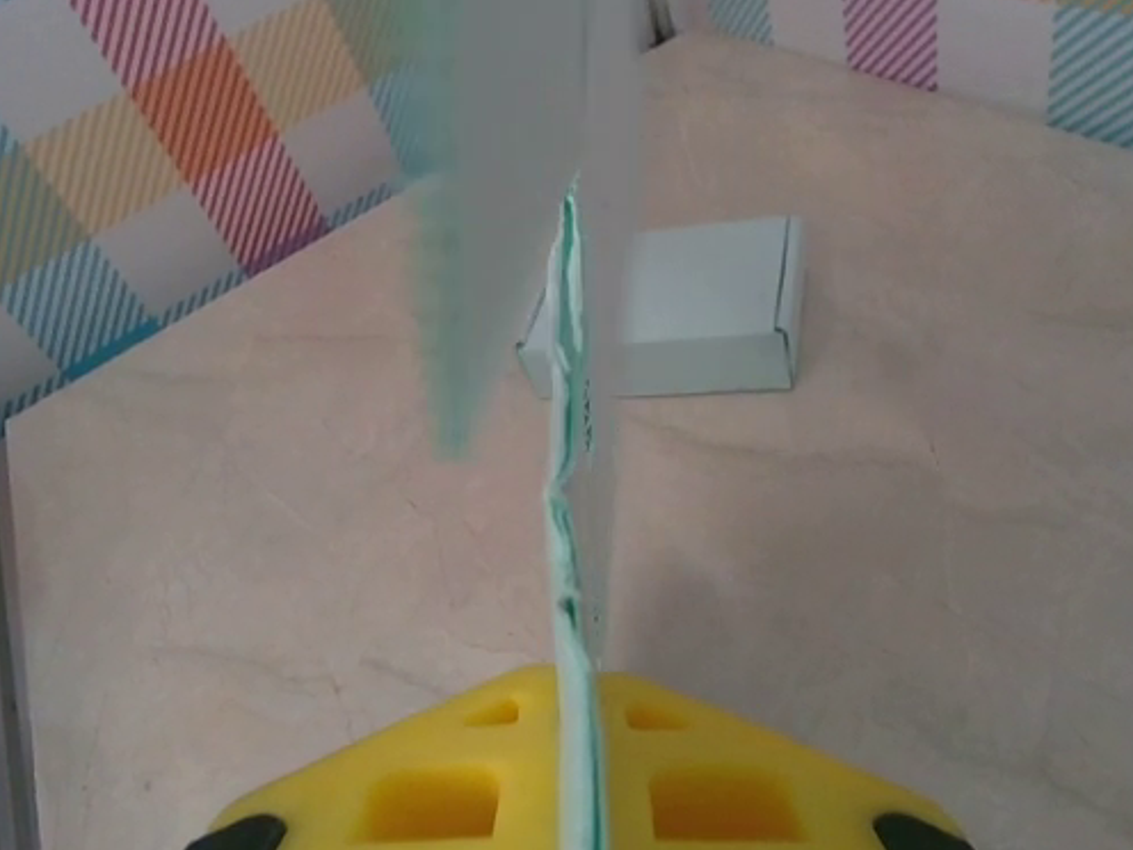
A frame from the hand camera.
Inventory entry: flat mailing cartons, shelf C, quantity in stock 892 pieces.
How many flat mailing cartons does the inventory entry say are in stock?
The entry lists 892 pieces in stock.
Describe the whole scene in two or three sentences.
Two yellow gripper fingers hold a thin, pale green and white item upright, seen edge-on, with its far part looking blurred. Behind it, a pale box lies on a beige marbled surface. Material with a colourful check of striped bands shows beyond the edges of that surface.
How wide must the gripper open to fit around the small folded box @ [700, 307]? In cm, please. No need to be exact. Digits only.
10
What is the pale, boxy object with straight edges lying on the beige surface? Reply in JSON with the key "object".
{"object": "closed cardboard box"}
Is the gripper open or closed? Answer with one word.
Closed
